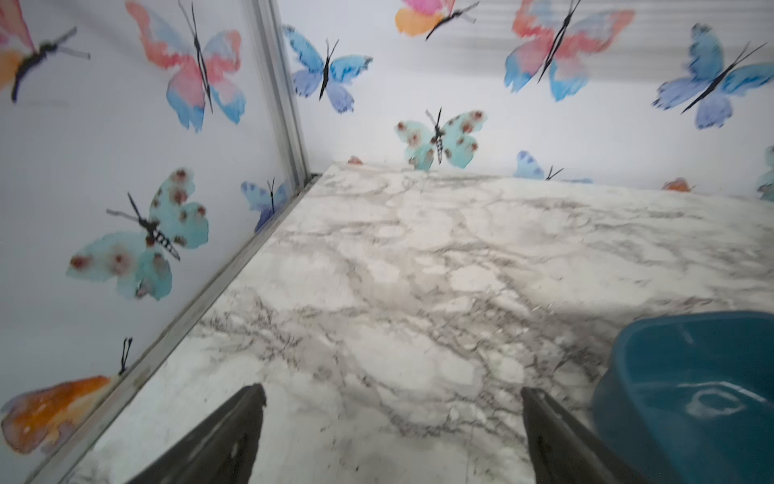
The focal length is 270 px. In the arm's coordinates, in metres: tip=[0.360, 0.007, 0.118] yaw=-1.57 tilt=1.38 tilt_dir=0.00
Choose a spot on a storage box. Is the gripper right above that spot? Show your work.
Storage box: pixel (690, 389)
Going straight down, the gripper lands: below the picture
Gap right in the picture: about 0.227 m
Gap up in the picture: about 0.055 m
Picture right, in the arm's axes = (cos(yaw), sin(yaw)) = (cos(-1.57), sin(-1.57)) = (0.001, -1.000)
Picture up, in the arm's axes = (-sin(yaw), cos(yaw)) = (1.000, 0.001)
Move = gap right * picture right + gap up * picture up = 0.227 * (0.001, -1.000) + 0.055 * (1.000, 0.001) = (0.055, -0.227) m
Goal = tip + move = (0.360, 0.007) + (0.055, -0.227) = (0.415, -0.220) m
Distance to move = sqrt(0.055^2 + (-0.227)^2) = 0.234 m
Lined up (within 0.02 m)? 0.234 >= 0.02, so no
